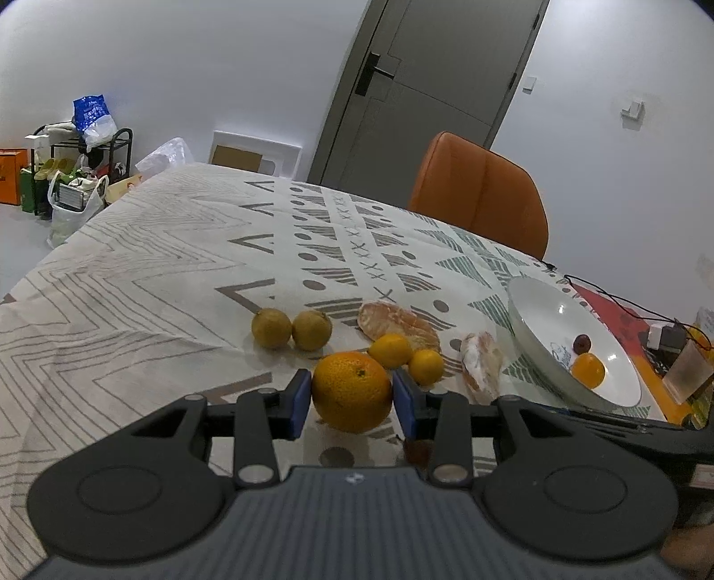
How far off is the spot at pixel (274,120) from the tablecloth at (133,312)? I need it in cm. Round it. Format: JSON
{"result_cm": 155}

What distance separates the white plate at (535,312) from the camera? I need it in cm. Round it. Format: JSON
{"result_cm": 36}

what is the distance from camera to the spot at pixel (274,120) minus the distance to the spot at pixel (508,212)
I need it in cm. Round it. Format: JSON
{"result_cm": 59}

